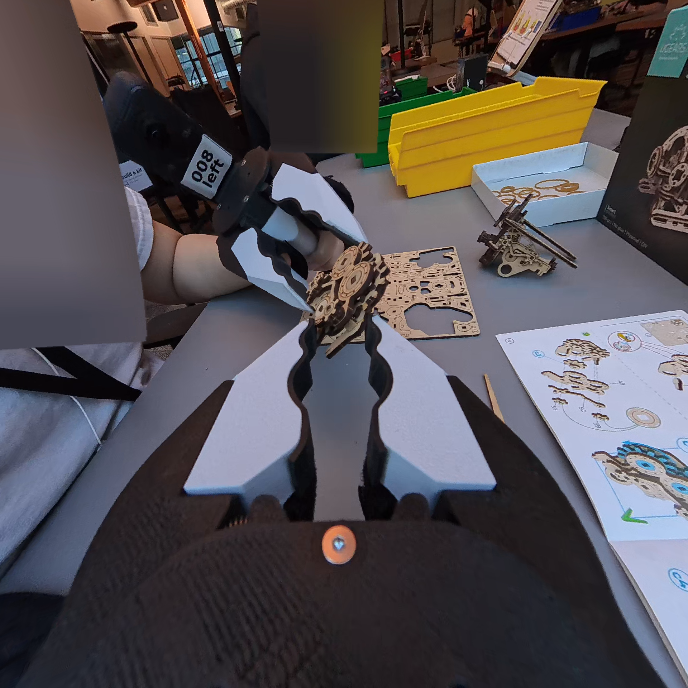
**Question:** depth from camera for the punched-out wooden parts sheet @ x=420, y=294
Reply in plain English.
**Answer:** The camera sees the punched-out wooden parts sheet @ x=420, y=294 at a depth of 31.4 cm.

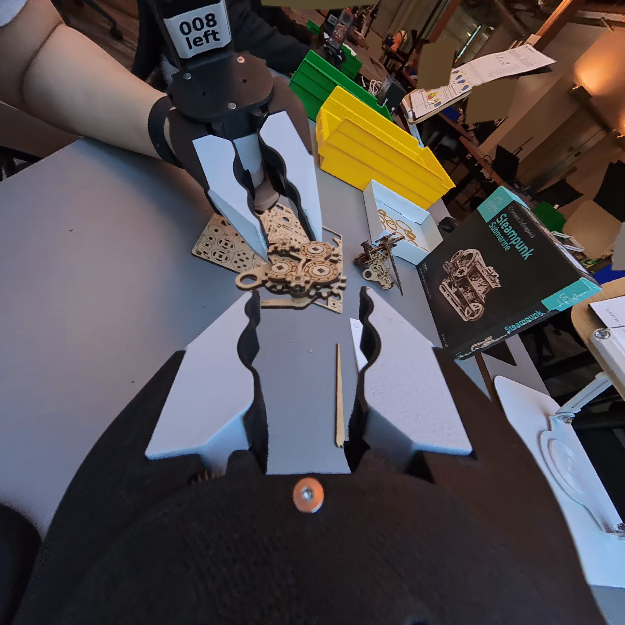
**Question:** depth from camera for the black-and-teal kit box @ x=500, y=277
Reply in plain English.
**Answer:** The camera sees the black-and-teal kit box @ x=500, y=277 at a depth of 33.3 cm.

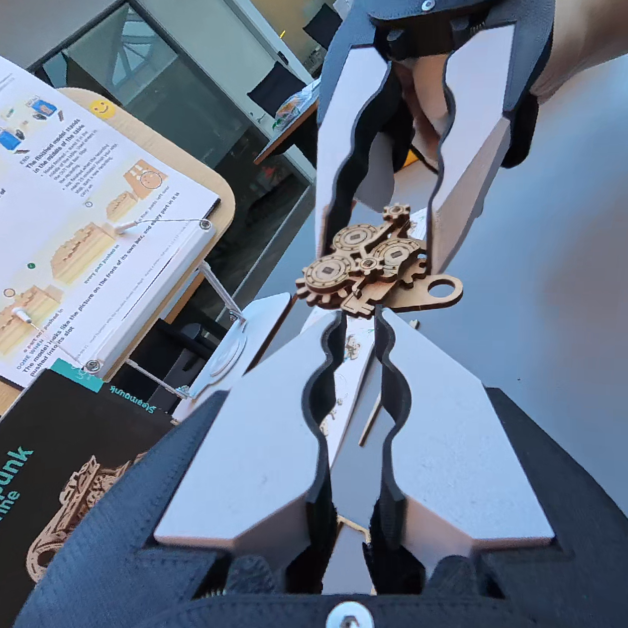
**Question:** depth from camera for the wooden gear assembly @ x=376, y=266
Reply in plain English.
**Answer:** The camera sees the wooden gear assembly @ x=376, y=266 at a depth of 14.7 cm.

